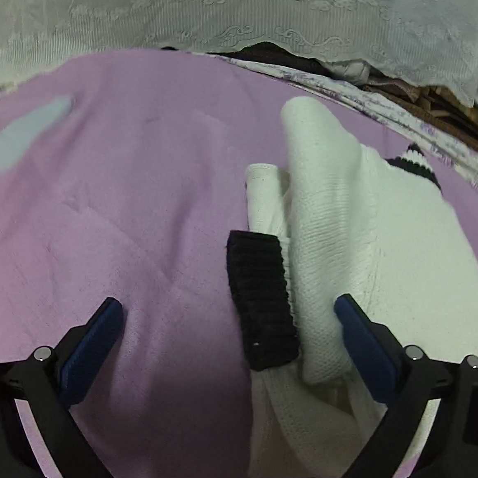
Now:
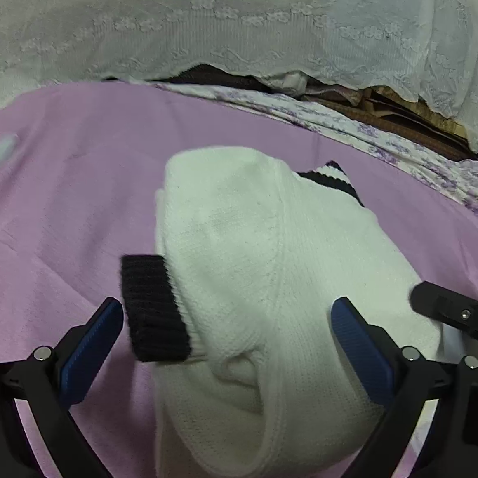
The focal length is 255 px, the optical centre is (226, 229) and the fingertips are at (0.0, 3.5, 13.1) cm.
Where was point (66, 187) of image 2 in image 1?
[140, 152]
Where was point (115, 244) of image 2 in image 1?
[204, 219]
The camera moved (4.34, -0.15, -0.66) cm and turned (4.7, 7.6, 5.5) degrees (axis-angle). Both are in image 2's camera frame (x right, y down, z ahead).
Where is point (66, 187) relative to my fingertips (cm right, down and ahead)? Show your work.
In image 1: (140, 152)
Lens distortion: too large to triangulate
Depth by eye ≈ 20.2 cm
Right of the camera ≈ -15.0 cm
Down from the camera ≈ -3.9 cm
Offset = (right, down, depth) - fingertips = (-15.0, -3.9, 20.2) - (0.0, 3.5, 13.1) = (-15.0, -7.4, 7.1) cm
If I closed now, would that point be between the fingertips? no
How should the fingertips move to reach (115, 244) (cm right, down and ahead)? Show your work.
In image 1: (204, 219)
Lens distortion: too large to triangulate
Depth by eye ≈ 17.0 cm
Right of the camera ≈ -8.0 cm
Down from the camera ≈ 1.1 cm
Offset = (right, down, depth) - fingertips = (-8.0, 1.1, 17.0) - (0.0, 3.5, 13.1) = (-8.0, -2.4, 3.9) cm
If I closed now, would that point be between the fingertips? no
